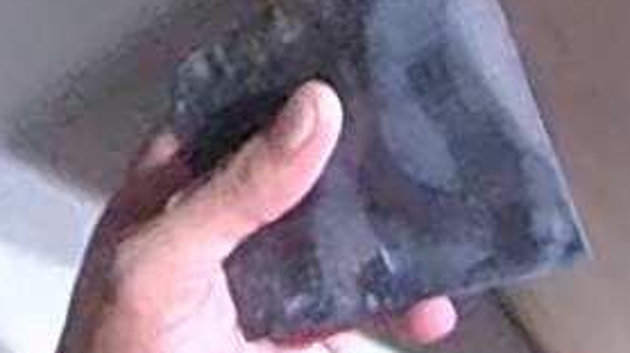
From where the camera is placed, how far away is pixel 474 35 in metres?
0.338

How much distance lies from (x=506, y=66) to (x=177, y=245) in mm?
95

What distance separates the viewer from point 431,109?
1.134 ft

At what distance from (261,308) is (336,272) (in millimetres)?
25

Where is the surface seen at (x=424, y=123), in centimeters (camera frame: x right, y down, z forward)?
(2.8, -1.3, 34.7)

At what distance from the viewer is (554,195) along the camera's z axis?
0.328 meters

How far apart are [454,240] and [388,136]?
32 mm

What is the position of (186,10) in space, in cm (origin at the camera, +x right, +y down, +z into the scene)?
(-13.0, -16.9, 138.4)

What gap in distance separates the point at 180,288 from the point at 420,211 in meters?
0.064

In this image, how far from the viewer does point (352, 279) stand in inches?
14.01

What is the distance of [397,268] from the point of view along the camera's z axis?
35.0 centimetres

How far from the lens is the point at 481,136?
0.338 meters

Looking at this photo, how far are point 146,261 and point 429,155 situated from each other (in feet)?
0.254

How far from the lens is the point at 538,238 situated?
1.083ft

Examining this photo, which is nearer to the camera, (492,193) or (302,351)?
(492,193)

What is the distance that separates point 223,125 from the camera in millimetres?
377

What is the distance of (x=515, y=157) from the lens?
33.3 centimetres

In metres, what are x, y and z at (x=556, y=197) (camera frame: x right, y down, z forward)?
(0.058, 0.005, 0.328)

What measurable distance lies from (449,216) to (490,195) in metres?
0.012

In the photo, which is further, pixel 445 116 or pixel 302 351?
pixel 302 351
